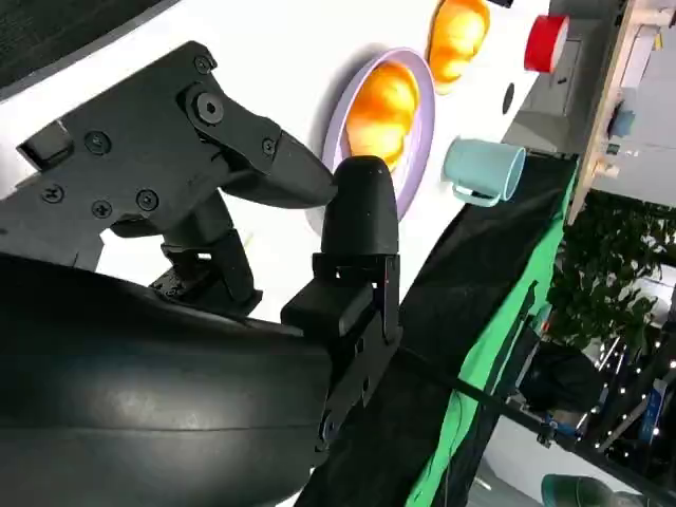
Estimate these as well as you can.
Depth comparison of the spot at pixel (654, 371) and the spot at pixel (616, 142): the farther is the spot at pixel (654, 371).
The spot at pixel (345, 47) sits 0.3 meters from the camera.
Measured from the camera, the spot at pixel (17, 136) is 0.2 meters away.
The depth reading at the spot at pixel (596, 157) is 2.2 meters.
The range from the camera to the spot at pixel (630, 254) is 3.8 meters.
